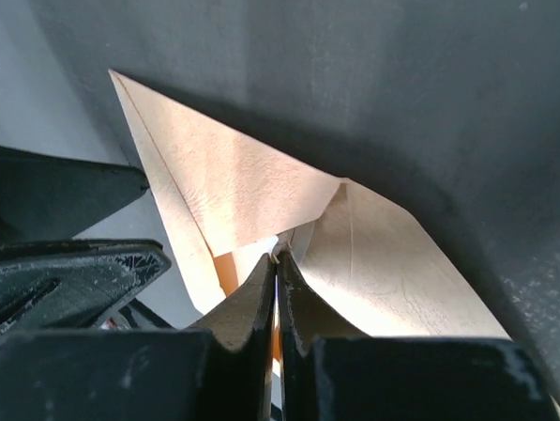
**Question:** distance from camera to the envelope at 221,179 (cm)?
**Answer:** 13.8 centimetres

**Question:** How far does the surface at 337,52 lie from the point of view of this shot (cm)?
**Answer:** 8.5 centimetres

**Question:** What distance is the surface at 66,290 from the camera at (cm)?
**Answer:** 12.2 centimetres

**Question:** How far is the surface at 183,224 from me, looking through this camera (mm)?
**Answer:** 174 millimetres

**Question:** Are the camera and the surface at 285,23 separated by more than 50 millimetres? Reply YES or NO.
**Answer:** YES

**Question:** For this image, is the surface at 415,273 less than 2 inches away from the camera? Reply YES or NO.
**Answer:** NO

